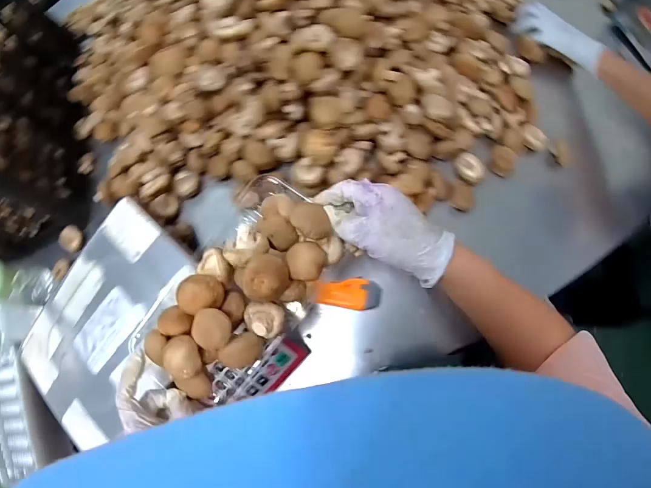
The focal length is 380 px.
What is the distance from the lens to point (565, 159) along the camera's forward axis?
48.6 cm

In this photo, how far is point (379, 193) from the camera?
34.3 cm

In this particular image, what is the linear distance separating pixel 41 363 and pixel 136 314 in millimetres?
181

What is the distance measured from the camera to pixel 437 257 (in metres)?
0.328

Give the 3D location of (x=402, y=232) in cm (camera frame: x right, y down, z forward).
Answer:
(7.0, -1.1, 33.5)

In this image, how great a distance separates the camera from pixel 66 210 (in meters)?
0.536

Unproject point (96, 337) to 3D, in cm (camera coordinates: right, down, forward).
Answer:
(-27.5, 11.2, 38.3)

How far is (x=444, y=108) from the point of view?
43.7 cm

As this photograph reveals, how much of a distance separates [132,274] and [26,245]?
33.5 centimetres

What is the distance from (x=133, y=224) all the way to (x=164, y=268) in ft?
0.242

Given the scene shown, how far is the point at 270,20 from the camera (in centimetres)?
39.7

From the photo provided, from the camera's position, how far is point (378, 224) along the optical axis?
1.118 ft

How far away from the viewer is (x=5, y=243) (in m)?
0.486

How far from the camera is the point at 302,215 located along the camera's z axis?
1.171 ft

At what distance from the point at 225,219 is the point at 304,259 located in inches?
8.37

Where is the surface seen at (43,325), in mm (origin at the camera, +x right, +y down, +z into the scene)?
(-380, 107, 394)
